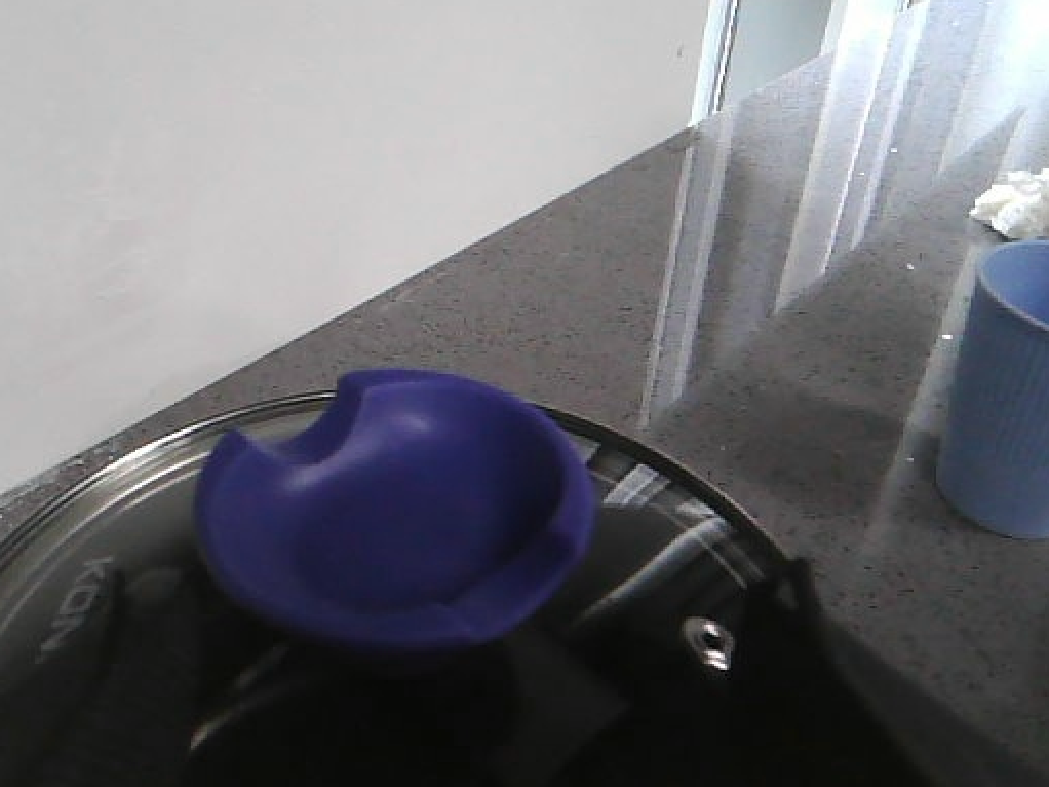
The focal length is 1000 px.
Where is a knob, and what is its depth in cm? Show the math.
Location: (399, 514)
Edges: (196, 513), (594, 513)
Apparent size = 594 - 196 = 398 px
Physical size ~ 6.3 cm
Distance = focal length * physical size / apparent size = 1000 * 6.3 / 398 = 15.8 cm
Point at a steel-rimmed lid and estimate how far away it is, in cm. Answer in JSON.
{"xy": [19, 566], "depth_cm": 21.6}
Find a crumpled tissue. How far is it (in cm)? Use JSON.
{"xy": [1047, 206], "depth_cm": 62.1}
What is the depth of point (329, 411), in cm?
18.7
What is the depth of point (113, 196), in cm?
41.4
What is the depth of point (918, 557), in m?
0.411
